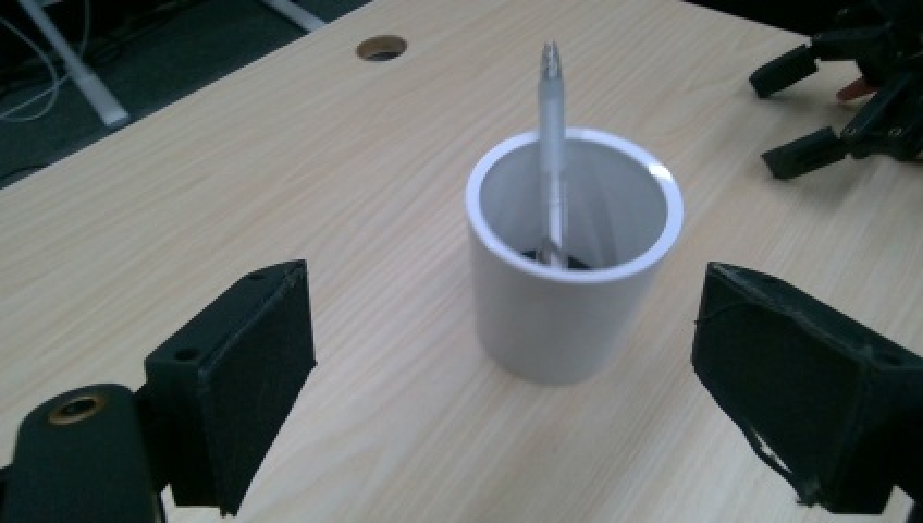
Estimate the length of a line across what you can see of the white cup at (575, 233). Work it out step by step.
Real span ~ 12.0 cm
Edges: (569, 129), (585, 377)
Span in the image = sqrt((585 - 569)**2 + (377 - 129)**2) = 249 px
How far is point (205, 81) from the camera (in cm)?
162.2
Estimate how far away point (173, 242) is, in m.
0.318
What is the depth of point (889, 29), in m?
0.296
